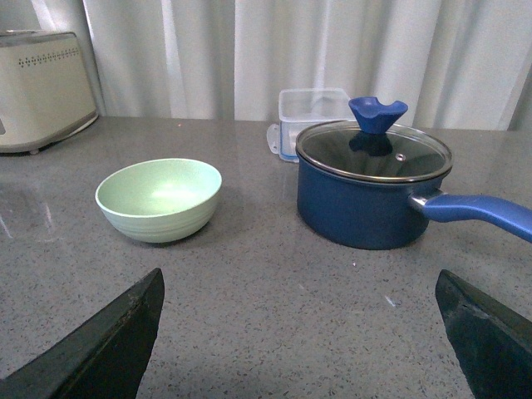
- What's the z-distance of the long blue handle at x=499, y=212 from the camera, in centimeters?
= 24.8
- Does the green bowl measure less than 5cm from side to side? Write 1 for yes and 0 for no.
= 0
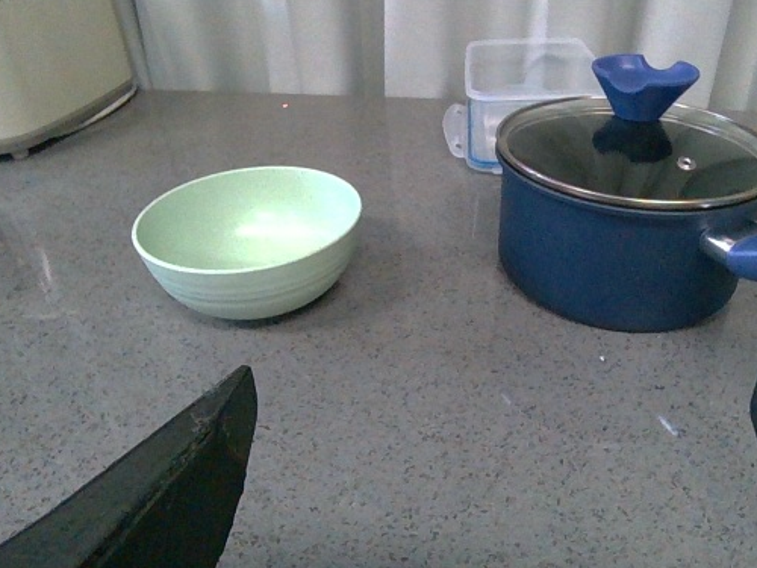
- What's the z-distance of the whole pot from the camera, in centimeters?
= 30.2
